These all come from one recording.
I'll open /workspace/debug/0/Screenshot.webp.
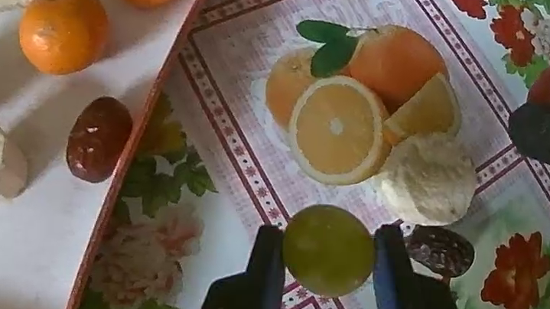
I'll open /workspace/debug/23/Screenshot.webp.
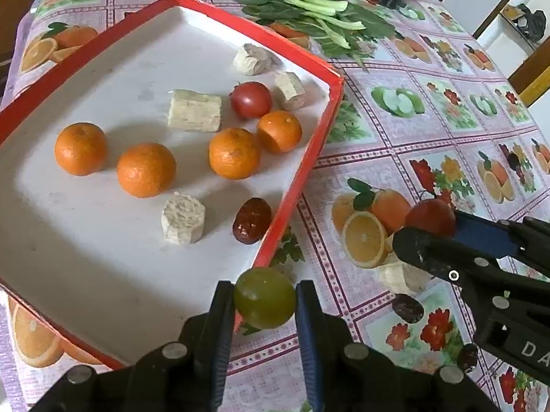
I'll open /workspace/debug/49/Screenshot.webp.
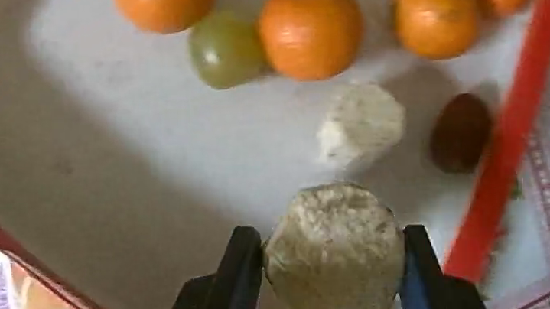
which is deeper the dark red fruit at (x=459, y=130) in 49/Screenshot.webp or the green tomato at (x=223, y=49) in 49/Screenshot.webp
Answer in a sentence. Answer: It would be the dark red fruit.
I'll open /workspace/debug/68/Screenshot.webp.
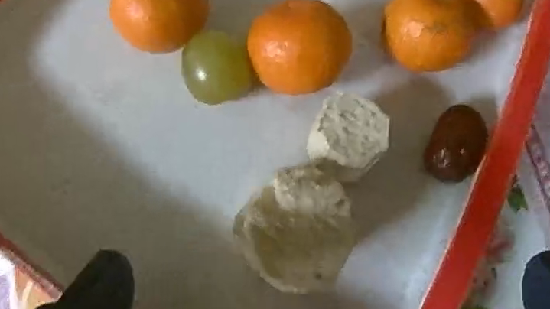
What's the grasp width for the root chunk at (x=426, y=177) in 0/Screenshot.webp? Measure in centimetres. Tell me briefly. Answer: Probably around 3.7 centimeters.
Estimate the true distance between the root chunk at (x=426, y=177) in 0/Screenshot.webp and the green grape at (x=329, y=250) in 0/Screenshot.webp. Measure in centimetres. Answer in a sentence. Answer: I'd say 6.9 centimeters.
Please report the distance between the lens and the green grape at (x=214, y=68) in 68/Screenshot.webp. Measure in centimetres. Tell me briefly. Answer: Estimated at 14.9 centimeters.
